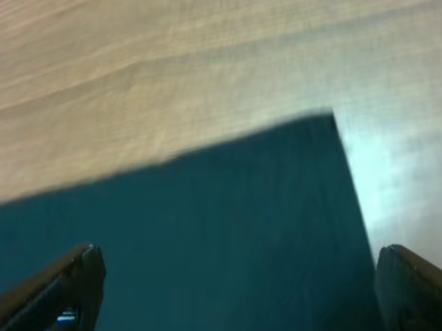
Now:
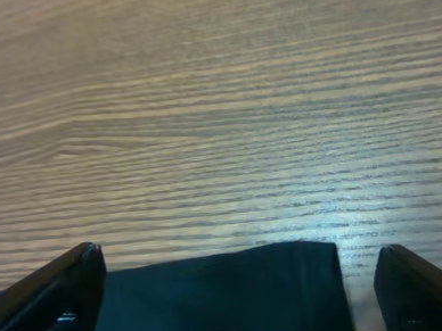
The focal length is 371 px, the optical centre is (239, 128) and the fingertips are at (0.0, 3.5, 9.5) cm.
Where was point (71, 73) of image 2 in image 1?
[132, 27]
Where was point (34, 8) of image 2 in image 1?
out of view
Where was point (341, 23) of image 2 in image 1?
out of view
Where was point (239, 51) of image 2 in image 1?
out of view
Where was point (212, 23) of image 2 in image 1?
out of view
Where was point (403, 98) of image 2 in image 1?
[374, 21]
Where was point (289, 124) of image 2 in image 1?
[298, 46]
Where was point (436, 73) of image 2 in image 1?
[395, 1]
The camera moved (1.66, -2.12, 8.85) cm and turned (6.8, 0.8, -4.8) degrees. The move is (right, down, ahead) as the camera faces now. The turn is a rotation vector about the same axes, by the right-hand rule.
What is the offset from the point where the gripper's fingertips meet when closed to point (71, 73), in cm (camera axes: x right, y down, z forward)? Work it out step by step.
Match in image 1: (132, 27)
Lens distortion: small
Corrected for the turn = (132, 27) rotated by (-6.8, -0.8, 4.8) degrees = (136, 64)
Shift in x = 136 - 71 = 65 px
Pixels from centre = 136 - 239 = -103 px
Depth = (focal length * move right - pixels from centre * move ahead) / shift = (371 * 1.66 - (-103) * 8.85) / 65 = (615.86 - (-911.55)) / 65 = 1527.41 / 65 = 23.5 cm
Right of the camera = (x - centre x) * depth / focal length = (71 - 239) * 23.5 / 371 = -10.6 cm
Down from the camera = (y - centre y) * depth / focal length = (73 - 128) * 23.5 / 371 = -3.5 cm
Offset = (right, down, depth) - fingertips = (-10.6, -3.5, 23.5) - (0.0, 3.5, 9.5) = (-10.6, -7.0, 14.0) cm
If I closed now, would that point be between the fingertips? no
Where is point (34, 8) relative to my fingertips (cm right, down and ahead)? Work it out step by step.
Match in image 1: out of view, so can't triangulate
Estimated depth ≈ 27.4 cm
Right of the camera ≈ -15.3 cm
Down from the camera ≈ -8.9 cm
Offset = (right, down, depth) - fingertips = (-15.3, -8.9, 27.4) - (0.0, 3.5, 9.5) = (-15.3, -12.4, 17.9) cm
If I closed now, would that point be between the fingertips? no
